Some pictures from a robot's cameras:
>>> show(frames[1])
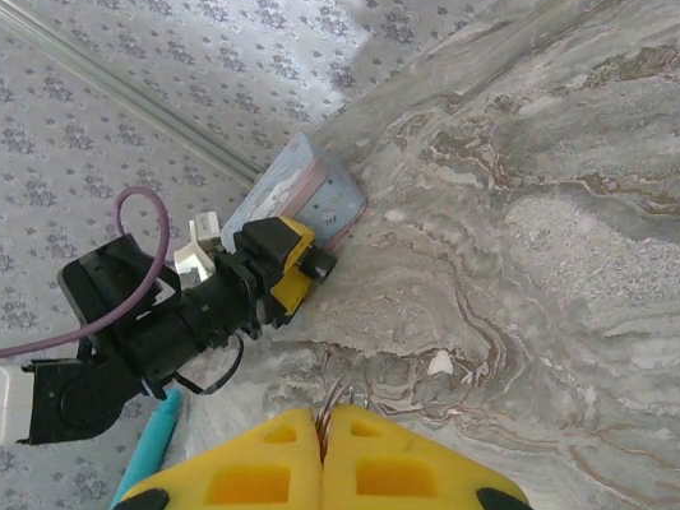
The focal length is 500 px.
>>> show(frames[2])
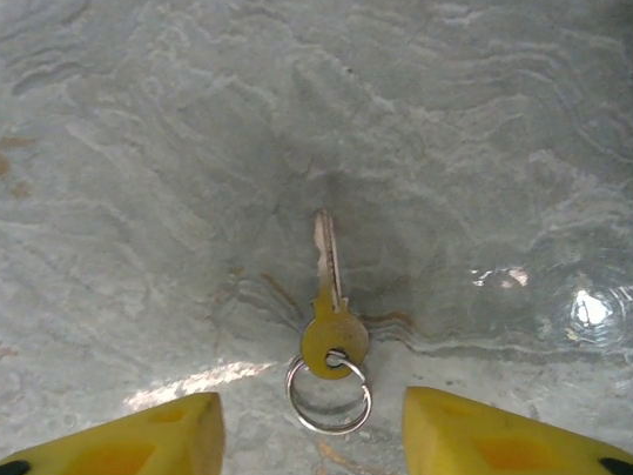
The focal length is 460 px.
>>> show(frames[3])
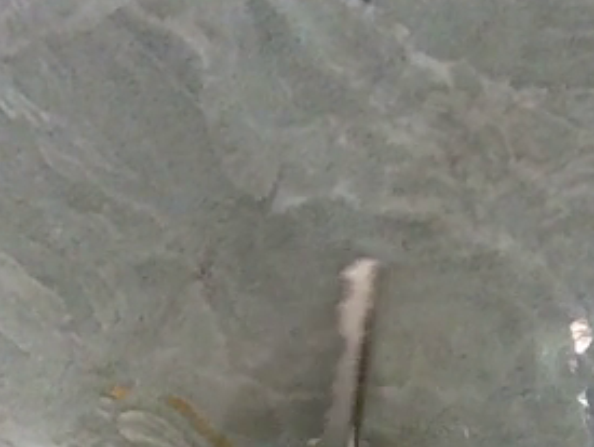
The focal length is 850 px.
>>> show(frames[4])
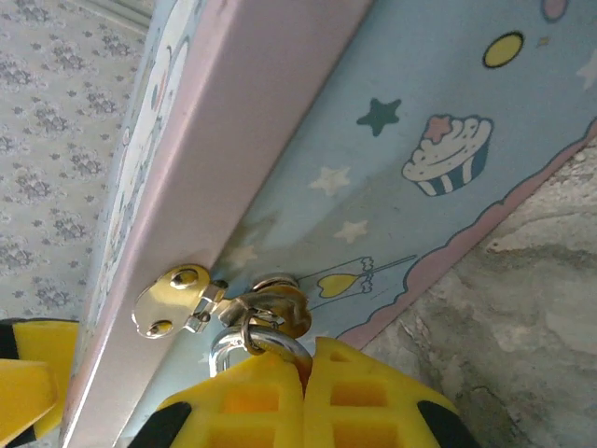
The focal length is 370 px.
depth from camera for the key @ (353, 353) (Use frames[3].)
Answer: 9.5 cm.
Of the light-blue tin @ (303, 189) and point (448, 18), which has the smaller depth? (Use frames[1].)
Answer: The light-blue tin @ (303, 189).
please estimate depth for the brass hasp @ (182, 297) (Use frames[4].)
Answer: 6.9 cm.
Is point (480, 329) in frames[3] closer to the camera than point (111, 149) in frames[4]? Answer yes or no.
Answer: Yes.
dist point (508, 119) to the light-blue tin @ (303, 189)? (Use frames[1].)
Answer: 20.1 cm.
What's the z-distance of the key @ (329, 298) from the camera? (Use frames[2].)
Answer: 10.7 cm.
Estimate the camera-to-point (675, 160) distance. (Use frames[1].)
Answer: 28.4 cm.
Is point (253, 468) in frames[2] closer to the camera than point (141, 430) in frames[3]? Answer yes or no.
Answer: No.
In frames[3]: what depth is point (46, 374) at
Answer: 9.5 cm.
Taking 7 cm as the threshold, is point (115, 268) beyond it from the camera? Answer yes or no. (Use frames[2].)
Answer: Yes.
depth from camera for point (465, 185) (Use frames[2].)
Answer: 10.0 cm.
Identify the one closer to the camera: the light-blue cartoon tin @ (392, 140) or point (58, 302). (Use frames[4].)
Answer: The light-blue cartoon tin @ (392, 140).
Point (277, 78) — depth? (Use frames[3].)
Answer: 8.8 cm.
